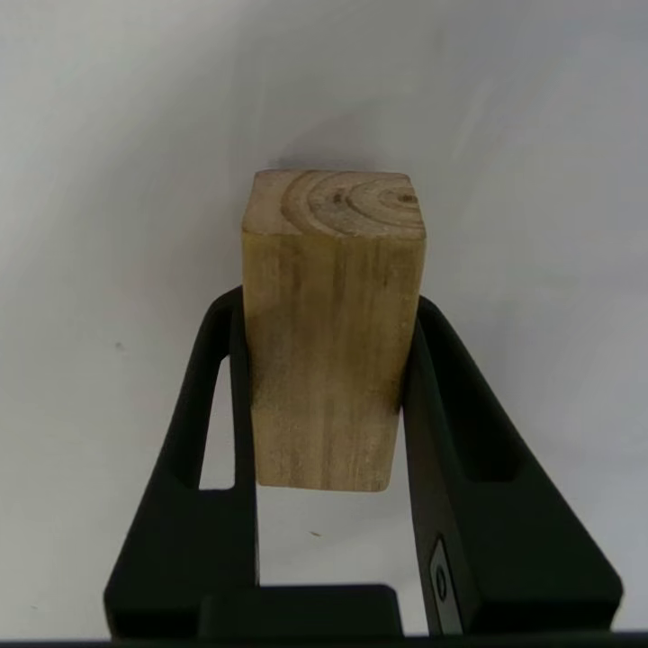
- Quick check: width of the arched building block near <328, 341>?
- 2.9 cm
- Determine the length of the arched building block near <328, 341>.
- 6.5 cm
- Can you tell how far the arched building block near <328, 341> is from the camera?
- 10.1 cm
